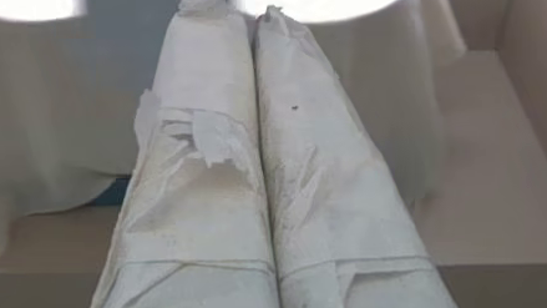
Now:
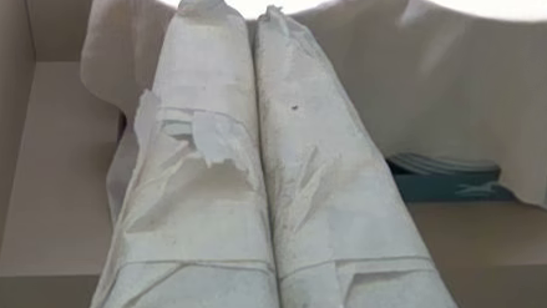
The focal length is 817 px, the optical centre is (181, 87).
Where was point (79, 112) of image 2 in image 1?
out of view
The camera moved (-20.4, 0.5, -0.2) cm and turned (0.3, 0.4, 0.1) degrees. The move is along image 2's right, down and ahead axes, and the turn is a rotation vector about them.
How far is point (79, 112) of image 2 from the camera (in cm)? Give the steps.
In image 1: out of view, so can't triangulate
Depth by eye ≈ 101.6 cm
